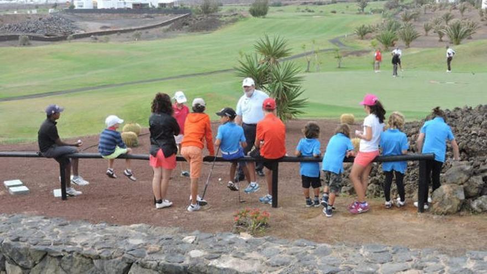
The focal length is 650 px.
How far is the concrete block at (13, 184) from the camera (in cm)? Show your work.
Endpoints: (4, 184), (22, 181)
Actual size ≈ 32.9 cm
Apparent size = sqrt((22 - 4)^2 + (184 - 181)^2) = 18 px
Distance = focal length * actual size / apparent size = 650 * 32.9 / 18 = 1188.1 cm
